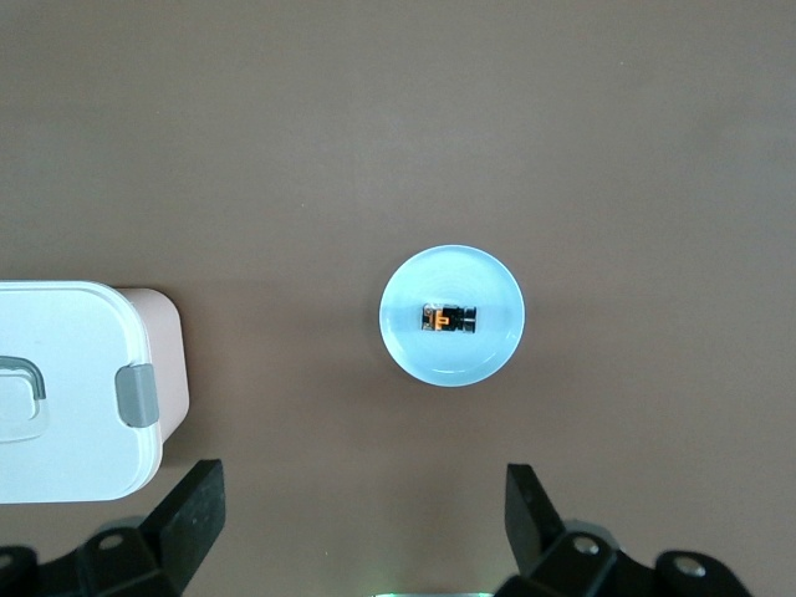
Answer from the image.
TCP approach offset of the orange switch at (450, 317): 44.0 centimeters.
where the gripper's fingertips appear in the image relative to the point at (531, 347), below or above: Below.
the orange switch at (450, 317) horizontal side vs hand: Right.
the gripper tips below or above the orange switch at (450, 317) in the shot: Below.
